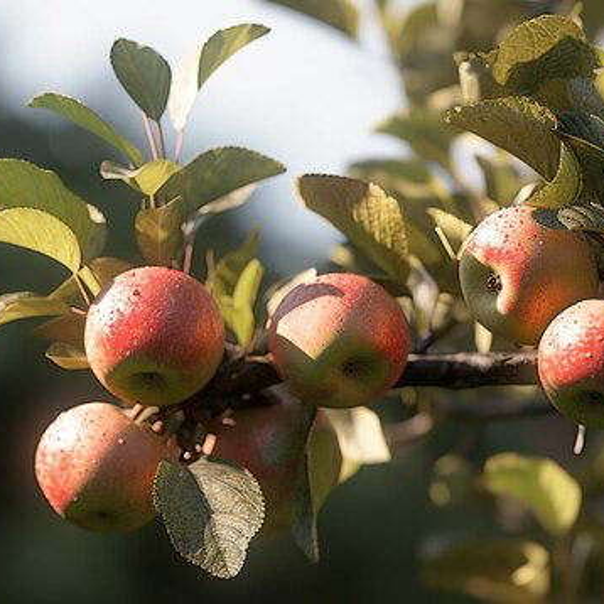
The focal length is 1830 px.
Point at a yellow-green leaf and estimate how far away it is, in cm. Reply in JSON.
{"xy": [29, 233], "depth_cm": 95.1}
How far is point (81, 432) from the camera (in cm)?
94.6
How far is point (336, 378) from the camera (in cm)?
93.3
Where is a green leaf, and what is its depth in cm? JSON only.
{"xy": [32, 194], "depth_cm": 96.1}
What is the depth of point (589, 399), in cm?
88.1
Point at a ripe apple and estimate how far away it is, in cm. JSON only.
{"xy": [339, 341], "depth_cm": 92.3}
